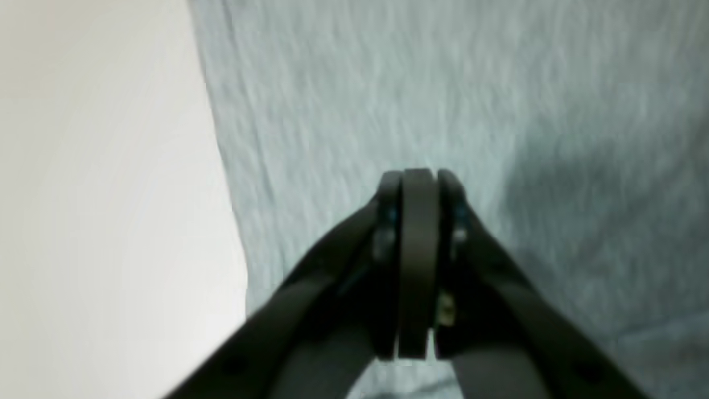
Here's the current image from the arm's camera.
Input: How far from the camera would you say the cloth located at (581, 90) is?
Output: 17.6 centimeters
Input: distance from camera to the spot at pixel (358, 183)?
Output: 19.6 centimeters
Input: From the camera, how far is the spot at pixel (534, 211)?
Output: 17.4 centimeters
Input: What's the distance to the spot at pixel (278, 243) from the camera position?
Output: 20.2 centimeters
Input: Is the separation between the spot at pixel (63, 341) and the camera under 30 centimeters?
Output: yes
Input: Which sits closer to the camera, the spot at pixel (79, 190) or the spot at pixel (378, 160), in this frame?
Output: the spot at pixel (378, 160)
